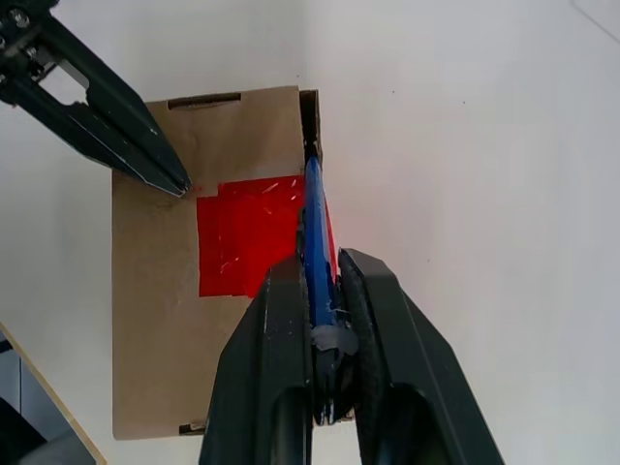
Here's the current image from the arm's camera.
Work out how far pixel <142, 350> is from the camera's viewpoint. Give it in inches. 5.8 inches.
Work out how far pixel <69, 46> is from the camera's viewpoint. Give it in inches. 5.5 inches.
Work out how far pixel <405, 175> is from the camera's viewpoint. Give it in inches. 8.9 inches.
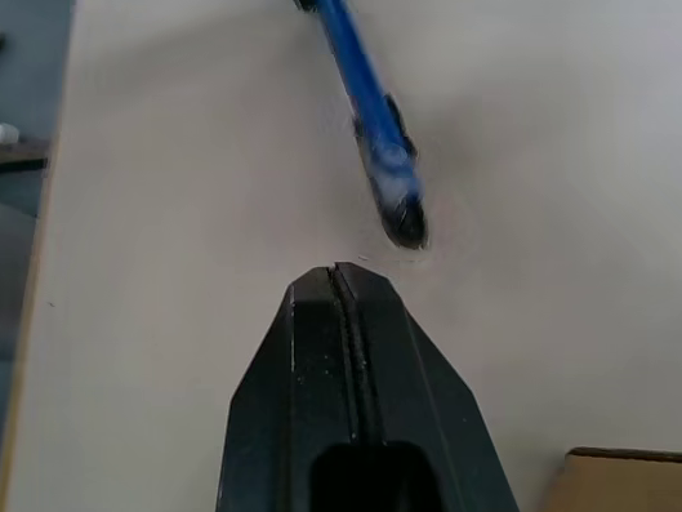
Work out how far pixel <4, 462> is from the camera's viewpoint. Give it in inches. 4.3 inches.
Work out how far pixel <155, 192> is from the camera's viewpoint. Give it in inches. 5.2 inches.
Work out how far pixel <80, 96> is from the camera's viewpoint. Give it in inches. 5.6 inches.
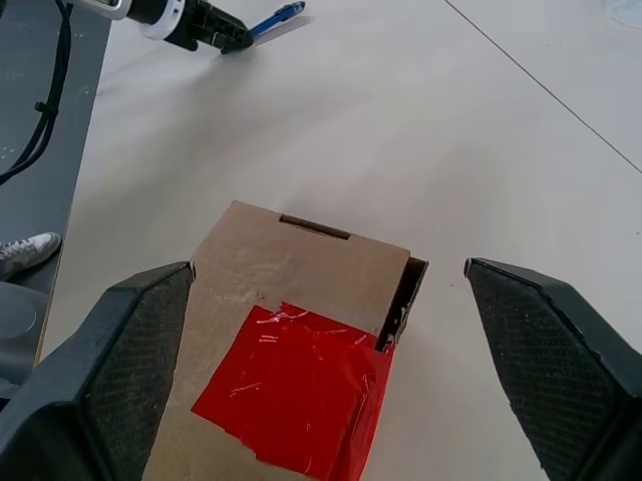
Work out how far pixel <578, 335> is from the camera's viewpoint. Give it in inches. 2.5 inches.
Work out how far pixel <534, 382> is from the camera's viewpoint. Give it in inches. 2.9 inches.
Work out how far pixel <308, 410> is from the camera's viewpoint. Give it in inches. 4.9 inches.
